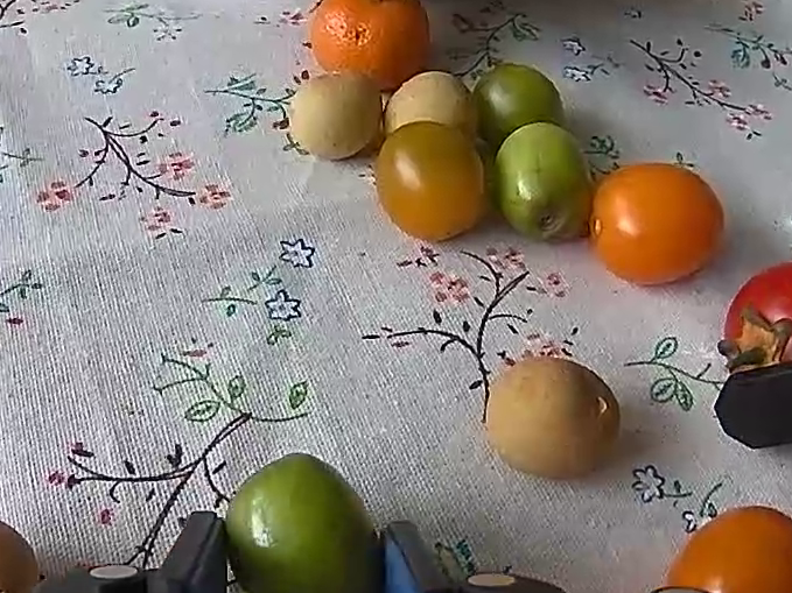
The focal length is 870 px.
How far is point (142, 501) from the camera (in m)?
0.18
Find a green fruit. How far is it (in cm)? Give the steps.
Location: (305, 546)
Endpoints: (239, 585), (371, 519)
Size in the image = √((371 - 239)² + (585 - 519)²) = 148 px
Physical size ≈ 2.5 cm
Distance = focal length · physical size / size in the image = 870 · 2.5 / 148 = 14.7 cm
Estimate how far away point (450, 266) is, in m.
0.22
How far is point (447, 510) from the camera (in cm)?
17.9
